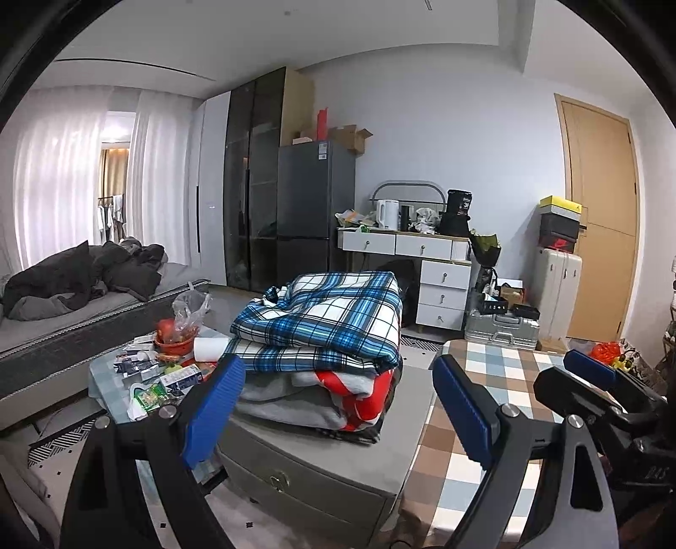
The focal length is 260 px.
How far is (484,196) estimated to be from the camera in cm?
175.0

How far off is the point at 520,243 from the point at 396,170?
1190 millimetres

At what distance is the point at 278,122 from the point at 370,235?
1299 millimetres

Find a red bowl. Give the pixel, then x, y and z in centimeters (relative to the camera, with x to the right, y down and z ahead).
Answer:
[173,348], at (-55.2, 20.2, 73.3)

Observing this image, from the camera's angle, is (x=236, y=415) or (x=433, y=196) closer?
(x=236, y=415)

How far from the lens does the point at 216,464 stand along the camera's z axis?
561 mm

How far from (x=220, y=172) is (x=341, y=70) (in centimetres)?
158.6

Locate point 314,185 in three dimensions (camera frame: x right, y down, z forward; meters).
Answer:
(-0.173, -0.744, 1.789)

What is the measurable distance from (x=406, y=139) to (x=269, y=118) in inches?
47.22

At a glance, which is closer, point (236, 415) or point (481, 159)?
point (236, 415)

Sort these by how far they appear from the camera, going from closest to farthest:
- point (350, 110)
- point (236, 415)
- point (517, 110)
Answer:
point (236, 415)
point (517, 110)
point (350, 110)

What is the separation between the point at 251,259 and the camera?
7.473 ft

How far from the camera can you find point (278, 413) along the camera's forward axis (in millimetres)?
337

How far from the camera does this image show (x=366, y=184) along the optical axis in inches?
84.13

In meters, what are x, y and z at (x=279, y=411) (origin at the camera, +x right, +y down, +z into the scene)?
(-0.083, 0.175, 0.338)

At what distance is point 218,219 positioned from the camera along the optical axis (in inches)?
89.92

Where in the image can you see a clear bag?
[192,306]

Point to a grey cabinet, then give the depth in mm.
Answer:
[313, 464], 312 mm

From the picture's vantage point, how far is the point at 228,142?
2.098 meters

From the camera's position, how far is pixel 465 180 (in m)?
1.784
